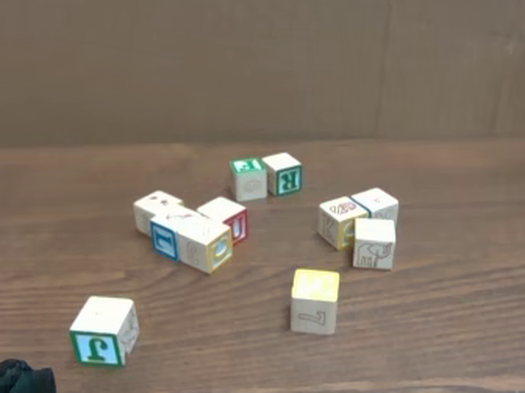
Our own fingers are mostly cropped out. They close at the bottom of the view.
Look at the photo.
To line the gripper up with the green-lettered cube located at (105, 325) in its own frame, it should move 4.2 inches left and 4.8 inches down.
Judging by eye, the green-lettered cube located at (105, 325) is 11.9 inches from the camera.
